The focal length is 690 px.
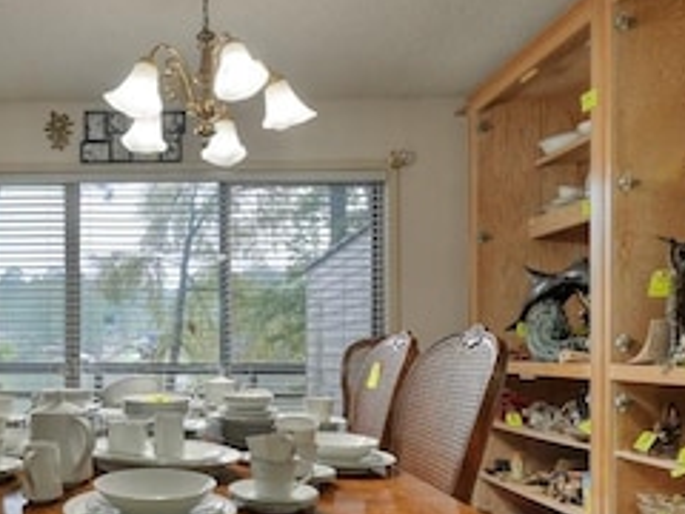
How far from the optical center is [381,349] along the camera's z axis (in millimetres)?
2195

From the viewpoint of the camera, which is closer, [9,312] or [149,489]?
[149,489]

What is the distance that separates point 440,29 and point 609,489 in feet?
6.30

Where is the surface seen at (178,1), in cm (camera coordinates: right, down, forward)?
(-66, -96, 269)

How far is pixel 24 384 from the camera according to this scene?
3402 mm

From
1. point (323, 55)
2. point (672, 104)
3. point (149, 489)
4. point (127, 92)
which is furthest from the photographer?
point (323, 55)

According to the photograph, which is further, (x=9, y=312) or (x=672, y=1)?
(x=9, y=312)

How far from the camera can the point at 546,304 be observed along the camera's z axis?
3.24m

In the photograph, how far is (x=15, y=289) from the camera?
3451mm

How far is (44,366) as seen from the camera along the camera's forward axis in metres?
3.43

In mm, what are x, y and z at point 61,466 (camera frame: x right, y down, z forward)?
(-507, 377, 1118)

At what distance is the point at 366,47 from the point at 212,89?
1.39 meters

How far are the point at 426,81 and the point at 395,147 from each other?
0.36 m

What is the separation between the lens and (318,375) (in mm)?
3807

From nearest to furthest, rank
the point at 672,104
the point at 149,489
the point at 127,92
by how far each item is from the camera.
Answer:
the point at 149,489 < the point at 127,92 < the point at 672,104

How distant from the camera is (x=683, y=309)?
2.52 meters

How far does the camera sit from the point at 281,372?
3.75m

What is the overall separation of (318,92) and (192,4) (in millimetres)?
1164

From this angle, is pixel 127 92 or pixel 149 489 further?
pixel 127 92

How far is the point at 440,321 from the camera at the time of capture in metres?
3.90

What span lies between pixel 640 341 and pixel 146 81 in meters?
1.89

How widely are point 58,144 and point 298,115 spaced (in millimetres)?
1980

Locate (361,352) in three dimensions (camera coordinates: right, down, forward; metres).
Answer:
(0.03, 0.38, 2.75)
